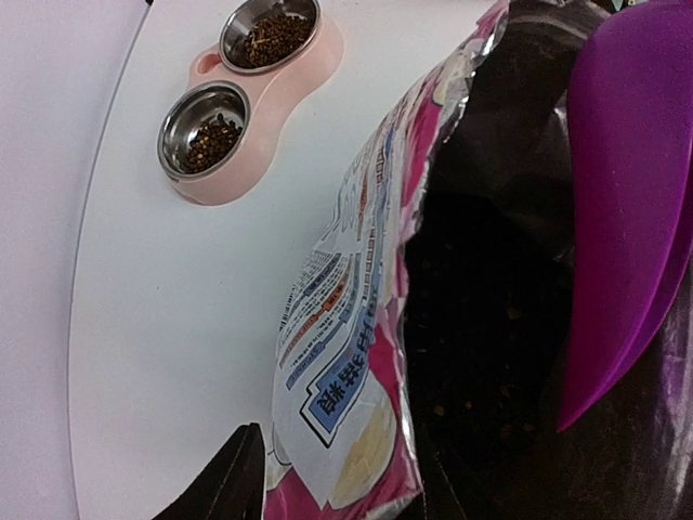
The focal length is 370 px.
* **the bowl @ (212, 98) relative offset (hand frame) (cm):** left 15.8, up 8.7, forward 40.1
